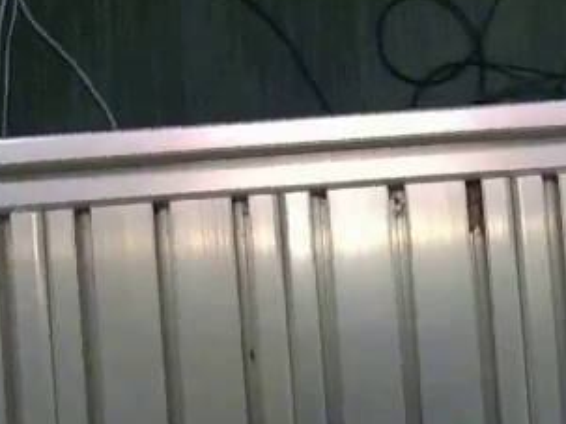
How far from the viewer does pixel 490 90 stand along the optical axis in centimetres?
122.3

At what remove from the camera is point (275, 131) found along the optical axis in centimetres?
38.9

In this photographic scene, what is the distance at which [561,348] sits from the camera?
0.363m

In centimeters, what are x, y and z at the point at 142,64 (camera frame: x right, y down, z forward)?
(-22.3, -23.7, 128.4)

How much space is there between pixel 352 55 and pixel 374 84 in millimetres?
62

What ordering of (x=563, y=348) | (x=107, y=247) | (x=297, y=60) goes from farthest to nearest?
(x=297, y=60) > (x=107, y=247) > (x=563, y=348)

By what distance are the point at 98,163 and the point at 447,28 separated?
3.165 ft

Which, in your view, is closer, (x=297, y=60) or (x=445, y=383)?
(x=445, y=383)

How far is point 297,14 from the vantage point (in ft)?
4.171

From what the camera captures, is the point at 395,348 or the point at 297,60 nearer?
the point at 395,348

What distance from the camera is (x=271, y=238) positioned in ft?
1.259

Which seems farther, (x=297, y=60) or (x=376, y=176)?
(x=297, y=60)

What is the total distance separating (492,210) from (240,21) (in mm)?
971

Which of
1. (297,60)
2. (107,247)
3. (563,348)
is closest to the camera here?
(563,348)

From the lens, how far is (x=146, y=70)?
1282mm

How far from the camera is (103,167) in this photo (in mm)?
401

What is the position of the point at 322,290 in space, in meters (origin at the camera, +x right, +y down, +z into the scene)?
(0.021, 0.041, 0.382)

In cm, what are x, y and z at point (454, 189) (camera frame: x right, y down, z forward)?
(8.9, -1.2, 37.8)

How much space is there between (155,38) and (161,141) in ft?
3.081

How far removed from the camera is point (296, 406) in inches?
14.60

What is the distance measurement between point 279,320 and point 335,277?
3.6cm

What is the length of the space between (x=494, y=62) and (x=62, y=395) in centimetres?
102.3

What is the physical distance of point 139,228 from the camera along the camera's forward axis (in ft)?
1.283
